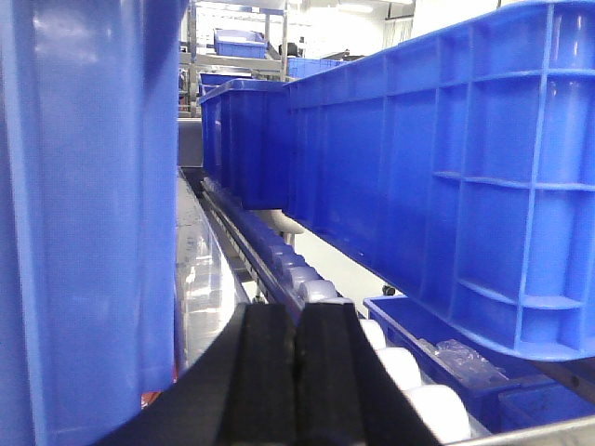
viewer distance to the surface at (43, 245) = 11 centimetres.
3D dist the blue wall located at (85, 214) to the surface at (434, 234) = 22 centimetres.
the large blue crate located at (446, 177) depth value = 27 centimetres.
spatial distance the surface at (522, 85) to the large blue crate located at (446, 177) = 7 centimetres.
the blue wall located at (85, 214) depth estimate = 11 centimetres.
the surface at (196, 413) camera range = 7 centimetres.
viewer distance to the surface at (232, 153) = 64 centimetres.
